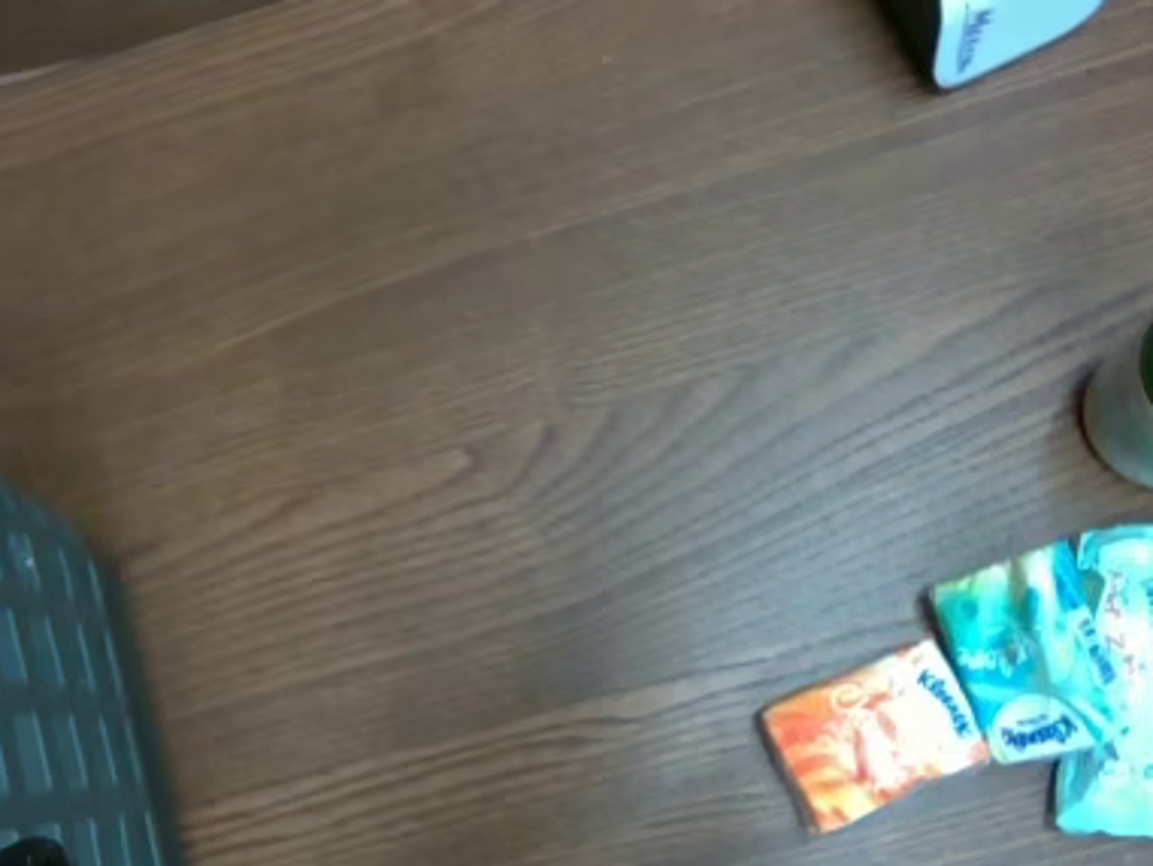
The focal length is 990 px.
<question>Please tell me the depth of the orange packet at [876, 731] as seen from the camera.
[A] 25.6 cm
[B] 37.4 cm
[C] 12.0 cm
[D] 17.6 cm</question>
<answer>[B]</answer>
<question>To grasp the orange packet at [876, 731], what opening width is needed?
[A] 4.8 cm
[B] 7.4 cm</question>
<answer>[A]</answer>
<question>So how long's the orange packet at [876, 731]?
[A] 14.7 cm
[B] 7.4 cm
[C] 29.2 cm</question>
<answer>[B]</answer>
